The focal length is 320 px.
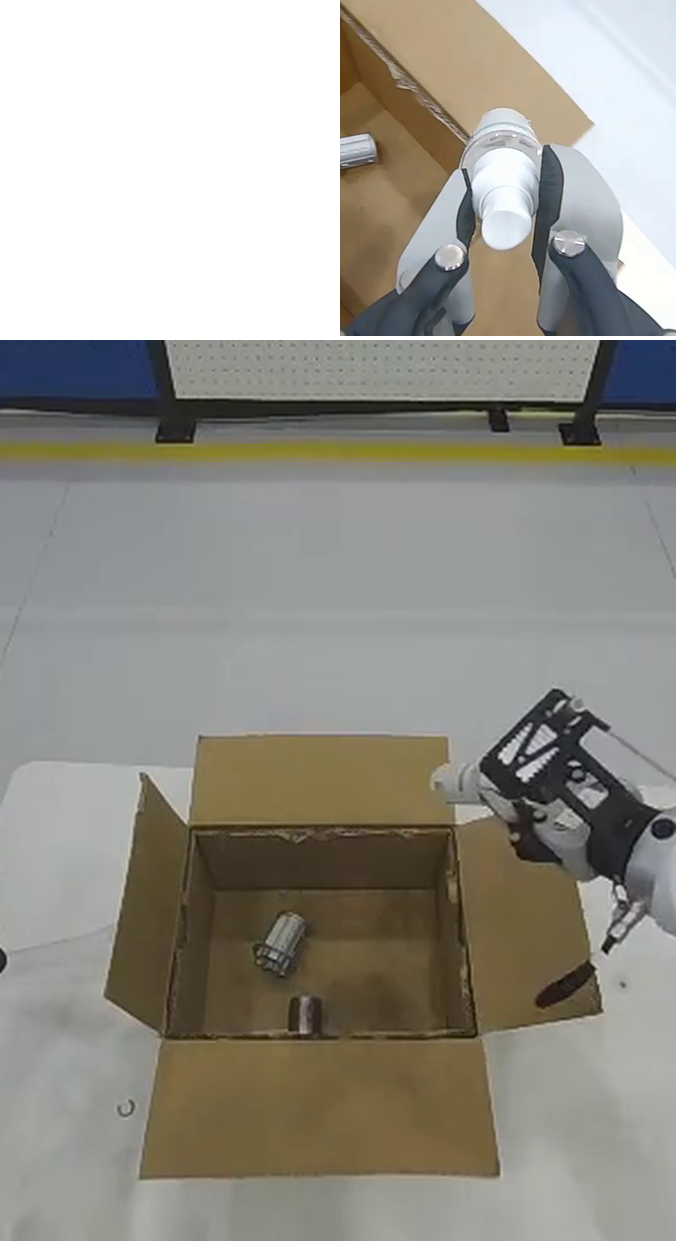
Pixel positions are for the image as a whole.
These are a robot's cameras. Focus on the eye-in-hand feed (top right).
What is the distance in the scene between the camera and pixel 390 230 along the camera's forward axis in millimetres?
444

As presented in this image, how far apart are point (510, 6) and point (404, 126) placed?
1.077m

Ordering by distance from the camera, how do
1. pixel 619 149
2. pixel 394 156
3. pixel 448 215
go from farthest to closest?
1. pixel 619 149
2. pixel 394 156
3. pixel 448 215

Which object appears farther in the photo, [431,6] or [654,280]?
[654,280]

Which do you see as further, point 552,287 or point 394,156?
point 394,156

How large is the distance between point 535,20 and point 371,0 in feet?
3.651

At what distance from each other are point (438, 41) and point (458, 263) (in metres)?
0.325

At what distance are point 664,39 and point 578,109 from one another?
1405mm

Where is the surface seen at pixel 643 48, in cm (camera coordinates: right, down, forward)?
(61.4, -52.9, 144.2)

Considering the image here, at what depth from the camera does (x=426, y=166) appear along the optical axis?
0.475 m

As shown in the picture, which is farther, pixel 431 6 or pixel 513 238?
pixel 431 6

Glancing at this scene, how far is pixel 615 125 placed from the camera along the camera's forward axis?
129.6 centimetres

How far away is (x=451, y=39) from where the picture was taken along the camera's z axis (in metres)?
0.363

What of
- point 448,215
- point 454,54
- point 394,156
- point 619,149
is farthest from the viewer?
point 619,149

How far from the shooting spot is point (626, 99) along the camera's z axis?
4.402ft

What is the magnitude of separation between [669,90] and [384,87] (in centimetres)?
133.7

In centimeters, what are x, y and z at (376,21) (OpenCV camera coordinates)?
(-14.6, -15.8, 35.4)

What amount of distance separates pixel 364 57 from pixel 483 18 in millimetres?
156

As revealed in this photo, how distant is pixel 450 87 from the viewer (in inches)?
13.72

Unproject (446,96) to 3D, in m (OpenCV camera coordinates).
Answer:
(-0.066, -0.071, 0.345)

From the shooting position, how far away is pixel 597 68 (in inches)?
53.29

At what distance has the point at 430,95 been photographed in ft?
1.135

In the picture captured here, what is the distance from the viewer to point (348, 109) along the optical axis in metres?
0.476
